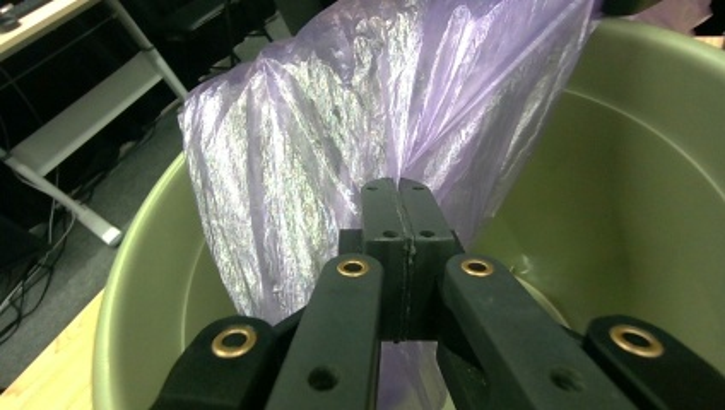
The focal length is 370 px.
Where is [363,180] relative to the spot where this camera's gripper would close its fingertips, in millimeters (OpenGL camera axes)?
(-9, 17, -21)

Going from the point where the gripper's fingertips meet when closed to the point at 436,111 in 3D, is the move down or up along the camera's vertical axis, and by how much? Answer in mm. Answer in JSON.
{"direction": "up", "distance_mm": 41}

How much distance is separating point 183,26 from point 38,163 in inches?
33.10

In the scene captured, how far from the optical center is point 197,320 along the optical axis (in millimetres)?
149

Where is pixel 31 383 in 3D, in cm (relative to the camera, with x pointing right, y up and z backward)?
(-32.7, -17.6, -36.5)

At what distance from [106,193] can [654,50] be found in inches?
83.01

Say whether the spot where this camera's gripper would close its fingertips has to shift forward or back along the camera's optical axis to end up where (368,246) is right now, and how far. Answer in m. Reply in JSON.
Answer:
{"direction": "back", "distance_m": 0.031}

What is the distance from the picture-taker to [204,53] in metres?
2.189

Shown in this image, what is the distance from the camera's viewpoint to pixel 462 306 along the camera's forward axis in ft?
0.221

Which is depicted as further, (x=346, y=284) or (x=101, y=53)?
(x=101, y=53)

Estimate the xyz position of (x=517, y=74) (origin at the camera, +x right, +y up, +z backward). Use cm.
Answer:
(5.4, 4.5, -12.8)

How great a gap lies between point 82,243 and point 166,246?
1829mm

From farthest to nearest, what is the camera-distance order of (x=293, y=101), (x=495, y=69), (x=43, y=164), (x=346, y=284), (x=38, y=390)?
1. (x=43, y=164)
2. (x=38, y=390)
3. (x=293, y=101)
4. (x=495, y=69)
5. (x=346, y=284)

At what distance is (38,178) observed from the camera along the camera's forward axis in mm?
1506

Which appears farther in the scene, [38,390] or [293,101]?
[38,390]

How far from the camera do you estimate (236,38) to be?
2.203 meters

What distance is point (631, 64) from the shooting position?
0.149m

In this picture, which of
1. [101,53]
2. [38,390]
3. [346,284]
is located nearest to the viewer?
[346,284]

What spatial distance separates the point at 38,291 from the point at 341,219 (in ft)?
6.184

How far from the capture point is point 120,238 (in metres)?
1.515

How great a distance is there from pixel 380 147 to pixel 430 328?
7.0cm

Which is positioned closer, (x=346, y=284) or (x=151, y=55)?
(x=346, y=284)

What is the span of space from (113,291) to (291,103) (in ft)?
0.310

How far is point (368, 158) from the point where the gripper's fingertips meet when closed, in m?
0.035

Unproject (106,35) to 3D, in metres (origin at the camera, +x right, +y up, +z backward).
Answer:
(-1.202, 0.802, -1.729)

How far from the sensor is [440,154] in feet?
0.413

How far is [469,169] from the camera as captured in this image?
12.9 centimetres
